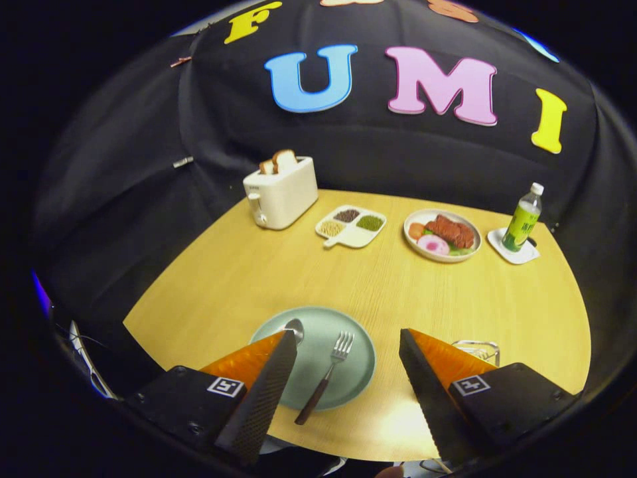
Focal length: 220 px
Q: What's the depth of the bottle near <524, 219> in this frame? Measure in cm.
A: 31.0 centimetres.
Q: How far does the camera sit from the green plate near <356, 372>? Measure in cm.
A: 25.3 centimetres.
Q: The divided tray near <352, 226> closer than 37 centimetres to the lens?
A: No.
